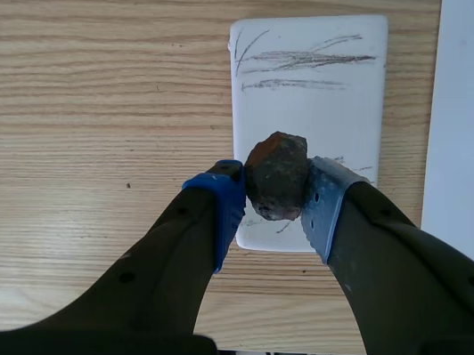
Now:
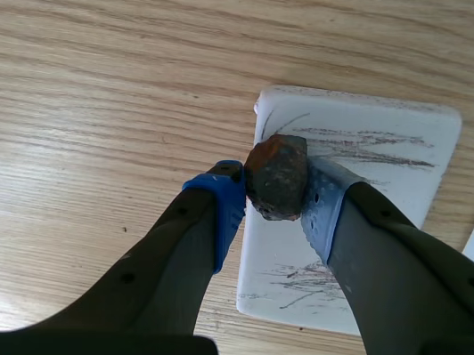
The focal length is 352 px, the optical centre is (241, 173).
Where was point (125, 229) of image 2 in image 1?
[128, 186]
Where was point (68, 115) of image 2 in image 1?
[78, 80]
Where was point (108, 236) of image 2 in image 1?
[113, 196]
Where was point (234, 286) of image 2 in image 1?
hidden
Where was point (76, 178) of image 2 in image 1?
[84, 139]
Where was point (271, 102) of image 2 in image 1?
[238, 27]
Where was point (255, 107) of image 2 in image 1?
[228, 46]
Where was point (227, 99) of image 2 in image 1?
[206, 43]
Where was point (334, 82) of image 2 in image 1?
[286, 15]
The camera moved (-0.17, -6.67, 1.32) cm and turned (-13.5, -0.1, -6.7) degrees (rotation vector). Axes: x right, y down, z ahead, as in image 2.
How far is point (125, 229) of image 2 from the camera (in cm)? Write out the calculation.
In image 1: (128, 186)
Lens distortion: small
Corrected for the turn = (128, 186) rotated by (13.5, 0.1, 6.7) degrees = (130, 89)
Disparity in y = 89 - 229 = -140 px
Pixels from centre = 89 - 173 = -84 px
Depth = (focal length × move down - pixels from centre × move ahead) / disparity = (352 × (-6.67) - (-84) × 1.32) / (-140) = (-2347.84 - (-110.88)) / (-140) = -2236.96 / (-140) = 16.0 cm
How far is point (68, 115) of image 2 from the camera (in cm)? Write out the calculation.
In image 1: (78, 80)
Lens distortion: small
Corrected for the turn = (78, 80) rotated by (13.5, 0.1, 6.7) degrees = (80, -38)
Disparity in y = -38 - 115 = -153 px
Pixels from centre = -38 - 173 = -211 px
Depth = (focal length × move down - pixels from centre × move ahead) / disparity = (352 × (-6.67) - (-211) × 1.32) / (-153) = (-2347.84 - (-278.52)) / (-153) = -2069.32 / (-153) = 13.5 cm
